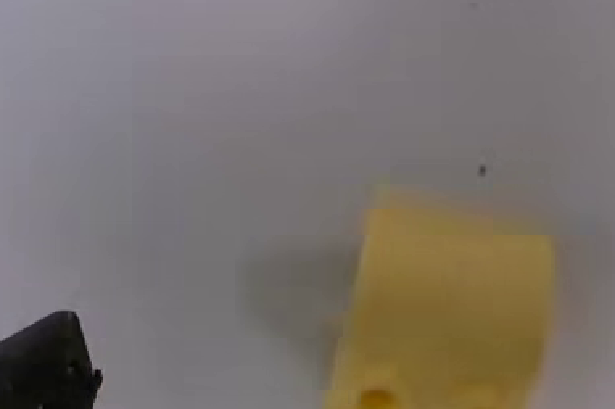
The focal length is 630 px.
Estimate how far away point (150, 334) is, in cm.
12.1
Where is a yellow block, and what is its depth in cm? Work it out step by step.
Location: (441, 343)
Edge pixels: (341, 336), (534, 382)
Size in pixels = sqrt((534 - 341)**2 + (382 - 336)**2) = 198 px
Real size ~ 3.0 cm
Distance from the camera = focal length * real size / size in pixels = 630 * 3.0 / 198 = 9.5 cm
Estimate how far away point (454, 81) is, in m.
0.10
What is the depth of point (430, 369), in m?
0.09
